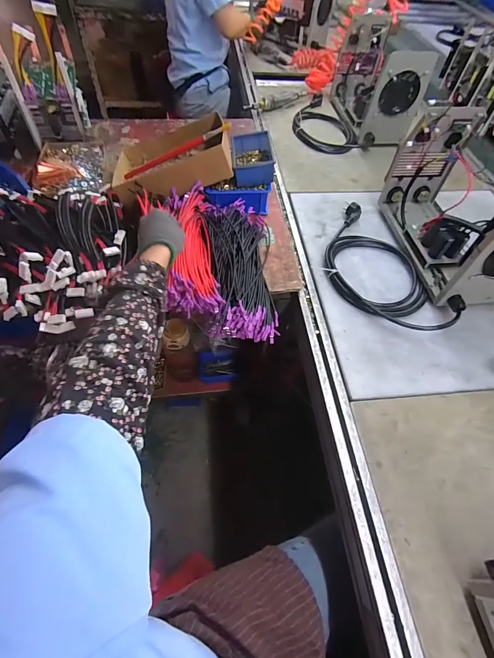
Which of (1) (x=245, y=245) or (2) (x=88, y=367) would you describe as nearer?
(2) (x=88, y=367)

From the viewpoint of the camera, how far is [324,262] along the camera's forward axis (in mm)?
737

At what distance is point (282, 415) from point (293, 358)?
203mm

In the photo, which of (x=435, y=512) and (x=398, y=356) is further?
(x=398, y=356)

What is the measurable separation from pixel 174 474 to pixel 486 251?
128.0 centimetres

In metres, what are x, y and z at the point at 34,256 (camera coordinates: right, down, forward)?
(-0.378, -0.128, 0.580)

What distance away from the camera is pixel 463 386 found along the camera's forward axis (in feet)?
1.921

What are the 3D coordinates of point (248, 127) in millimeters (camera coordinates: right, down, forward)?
(6, -658, 1067)

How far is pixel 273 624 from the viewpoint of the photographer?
45.1 cm

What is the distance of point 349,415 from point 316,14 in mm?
1805

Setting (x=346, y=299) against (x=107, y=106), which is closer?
(x=346, y=299)

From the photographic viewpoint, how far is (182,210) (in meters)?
0.691

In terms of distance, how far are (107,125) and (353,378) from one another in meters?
1.055

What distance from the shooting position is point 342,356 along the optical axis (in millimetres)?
607

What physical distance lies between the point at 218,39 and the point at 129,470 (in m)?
1.812

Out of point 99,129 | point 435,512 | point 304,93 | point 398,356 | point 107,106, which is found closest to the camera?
point 435,512

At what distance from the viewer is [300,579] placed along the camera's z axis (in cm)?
50.2

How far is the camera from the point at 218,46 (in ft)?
4.760

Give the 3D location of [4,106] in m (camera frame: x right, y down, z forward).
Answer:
(-0.629, -0.577, 0.847)

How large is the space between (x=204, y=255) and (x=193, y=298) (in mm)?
121

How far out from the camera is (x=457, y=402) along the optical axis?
558 mm

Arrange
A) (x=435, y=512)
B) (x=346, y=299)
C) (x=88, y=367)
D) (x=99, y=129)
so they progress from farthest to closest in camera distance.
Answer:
(x=99, y=129), (x=346, y=299), (x=435, y=512), (x=88, y=367)

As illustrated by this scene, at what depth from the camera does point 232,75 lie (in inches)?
65.01
